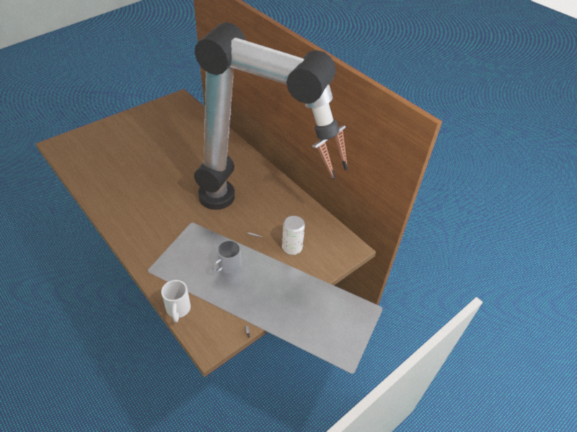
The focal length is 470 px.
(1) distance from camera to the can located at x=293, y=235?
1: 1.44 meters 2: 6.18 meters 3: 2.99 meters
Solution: 1: 1.44 meters
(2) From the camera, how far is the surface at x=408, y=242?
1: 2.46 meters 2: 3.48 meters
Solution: 1: 2.46 meters
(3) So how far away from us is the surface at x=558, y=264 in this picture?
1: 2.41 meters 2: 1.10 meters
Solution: 1: 2.41 meters
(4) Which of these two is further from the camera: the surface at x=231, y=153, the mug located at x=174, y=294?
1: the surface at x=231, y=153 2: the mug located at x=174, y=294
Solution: 1: the surface at x=231, y=153
